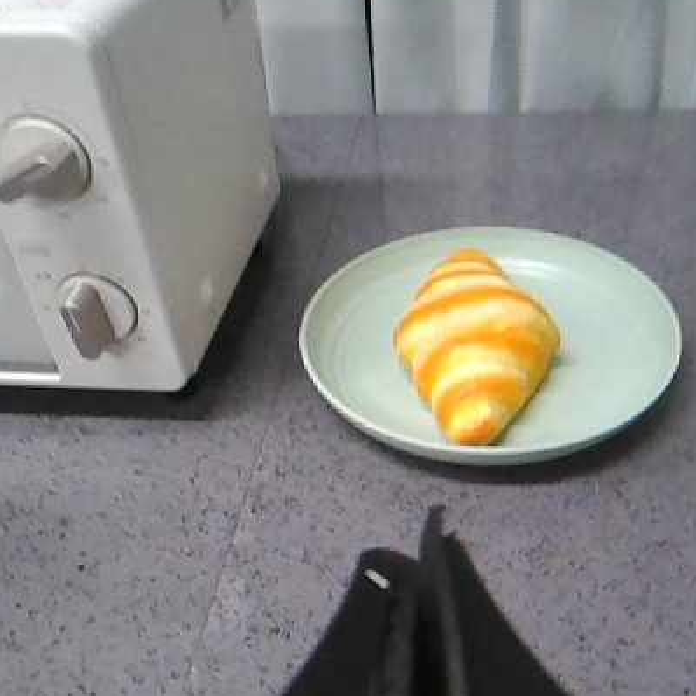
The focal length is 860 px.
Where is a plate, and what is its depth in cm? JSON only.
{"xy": [616, 362], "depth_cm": 45.1}
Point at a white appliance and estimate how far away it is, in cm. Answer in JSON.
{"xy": [60, 160], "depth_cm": 33.1}
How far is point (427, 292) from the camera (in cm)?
44.8
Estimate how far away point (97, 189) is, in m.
0.350
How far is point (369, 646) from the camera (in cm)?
8.6
